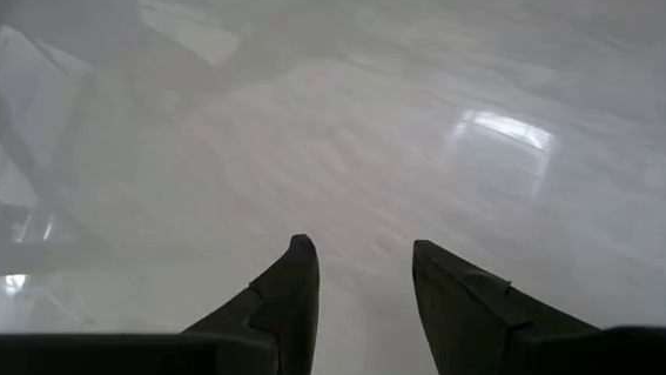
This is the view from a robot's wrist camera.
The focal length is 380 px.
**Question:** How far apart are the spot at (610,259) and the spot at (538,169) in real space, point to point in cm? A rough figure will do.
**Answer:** 4

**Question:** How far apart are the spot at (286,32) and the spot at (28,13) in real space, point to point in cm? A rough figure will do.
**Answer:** 29

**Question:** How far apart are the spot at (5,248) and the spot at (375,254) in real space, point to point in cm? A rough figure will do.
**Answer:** 32

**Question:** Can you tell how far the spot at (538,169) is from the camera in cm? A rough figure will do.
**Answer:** 15

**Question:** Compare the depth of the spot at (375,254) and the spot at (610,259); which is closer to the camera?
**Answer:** spot at (610,259)

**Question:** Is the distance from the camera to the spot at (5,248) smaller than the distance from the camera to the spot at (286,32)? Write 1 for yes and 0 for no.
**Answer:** 0

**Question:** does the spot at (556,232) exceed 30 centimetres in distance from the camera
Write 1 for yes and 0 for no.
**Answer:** 0

